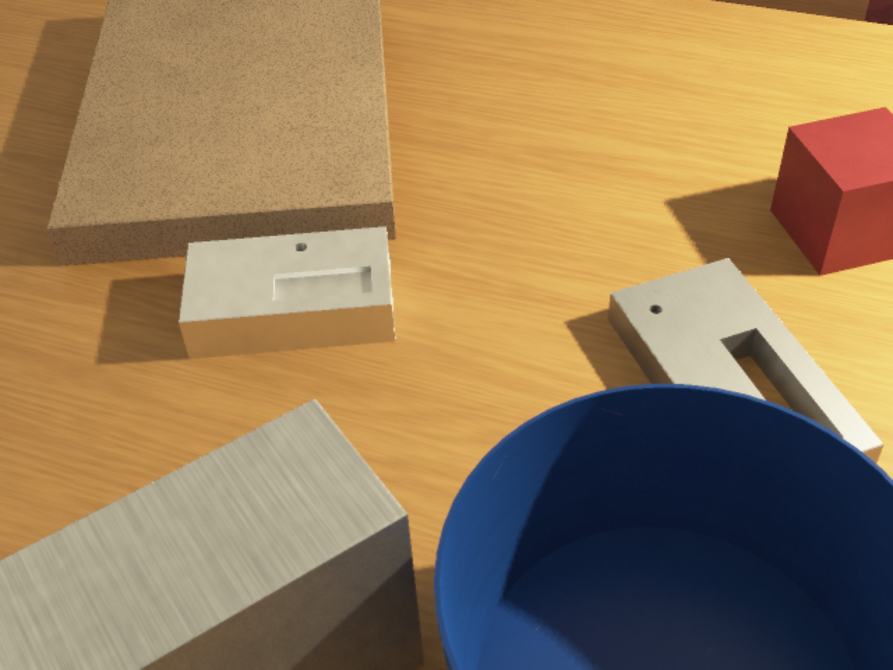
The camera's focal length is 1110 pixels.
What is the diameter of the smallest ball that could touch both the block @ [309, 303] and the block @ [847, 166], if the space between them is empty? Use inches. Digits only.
7.8
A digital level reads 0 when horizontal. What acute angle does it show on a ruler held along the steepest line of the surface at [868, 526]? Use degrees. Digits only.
84
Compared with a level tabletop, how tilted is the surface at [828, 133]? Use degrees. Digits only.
0
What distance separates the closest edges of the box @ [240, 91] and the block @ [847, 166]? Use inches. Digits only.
7.6
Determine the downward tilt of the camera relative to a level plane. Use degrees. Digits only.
46
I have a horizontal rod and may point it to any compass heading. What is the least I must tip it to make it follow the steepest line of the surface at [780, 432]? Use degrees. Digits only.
86
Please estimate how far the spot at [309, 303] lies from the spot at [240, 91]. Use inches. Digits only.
7.0
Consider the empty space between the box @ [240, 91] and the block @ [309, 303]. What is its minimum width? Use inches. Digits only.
0.7
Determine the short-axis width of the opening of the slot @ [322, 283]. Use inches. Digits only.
0.7
